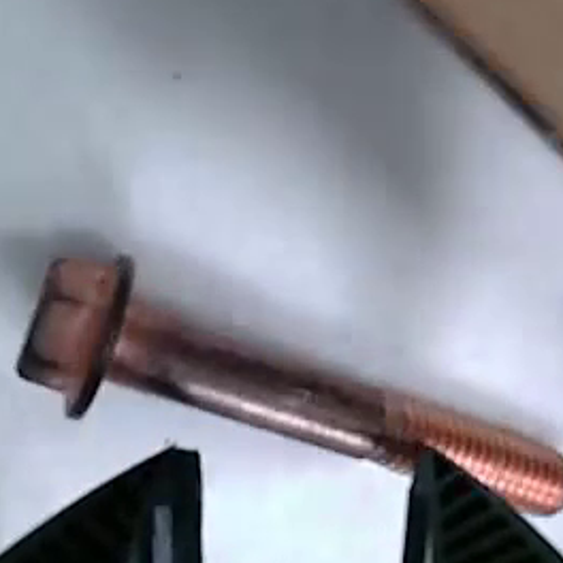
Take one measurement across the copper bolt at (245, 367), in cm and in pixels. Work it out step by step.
Physical size ≈ 6.2 cm
Edges: (32, 322), (485, 418)
Size in the image = √((485 − 32)² + (418 − 322)²) = 463 px
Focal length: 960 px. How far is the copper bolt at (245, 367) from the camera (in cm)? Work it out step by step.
Depth = focal length × physical size / size in the image = 960 × 6.2 / 463 = 12.9 cm
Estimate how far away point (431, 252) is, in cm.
12.3
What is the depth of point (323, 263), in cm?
12.4
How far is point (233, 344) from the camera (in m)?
0.126
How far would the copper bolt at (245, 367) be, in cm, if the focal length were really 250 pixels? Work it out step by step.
Depth = focal length × physical size / size in the image = 250 × 6.2 / 463 = 3.3 cm
